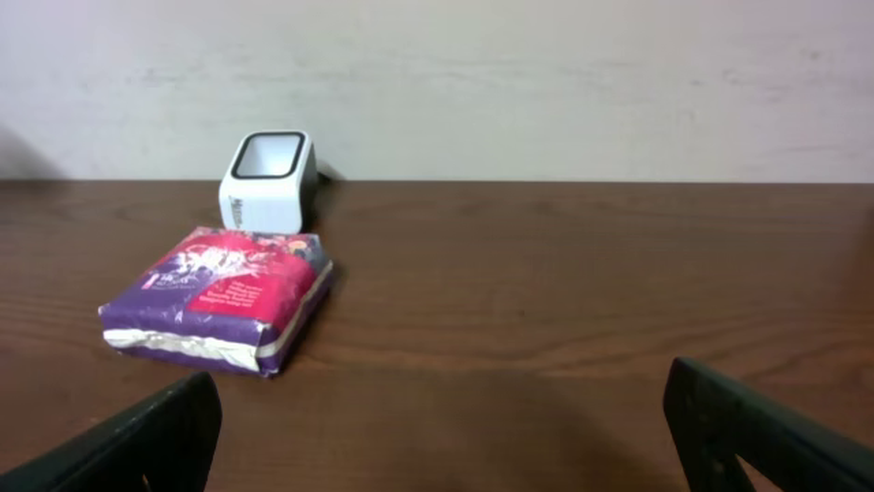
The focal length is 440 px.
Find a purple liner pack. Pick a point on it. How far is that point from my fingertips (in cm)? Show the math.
Where the fingertips would meet: at (432, 407), depth ≈ 9.5 cm
Purple liner pack: at (213, 312), depth ≈ 29.6 cm
Forward = object depth - fingertip depth = 29.6 - 9.5 = 20.1 cm
Right of the fingertips ≈ -14.7 cm
Down from the fingertips ≈ 1.1 cm
Straight-line distance = sqrt(forward^2 + right^2 + down^2) = sqrt(20.1^2 + (-14.7)^2 + 1.1^2) = 24.9 cm
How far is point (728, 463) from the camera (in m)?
0.08
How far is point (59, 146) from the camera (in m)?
0.63
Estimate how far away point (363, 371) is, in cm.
32.1
